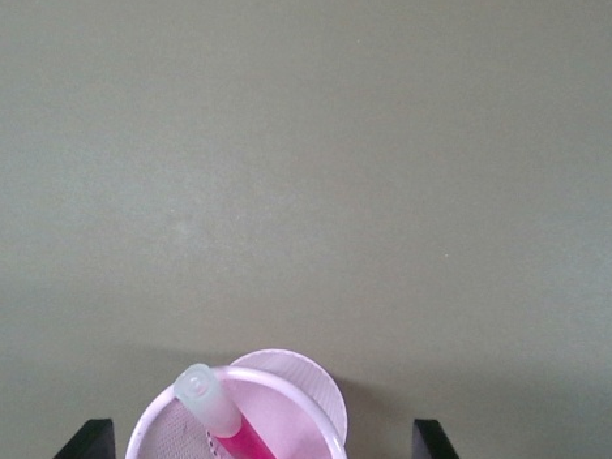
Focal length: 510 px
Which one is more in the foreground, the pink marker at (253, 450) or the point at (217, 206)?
pink marker at (253, 450)
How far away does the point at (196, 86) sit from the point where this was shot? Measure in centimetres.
31.3
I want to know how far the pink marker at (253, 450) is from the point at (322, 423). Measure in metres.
0.052
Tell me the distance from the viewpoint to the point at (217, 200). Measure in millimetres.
302
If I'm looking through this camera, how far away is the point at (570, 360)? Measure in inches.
10.6
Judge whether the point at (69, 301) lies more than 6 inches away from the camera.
Yes
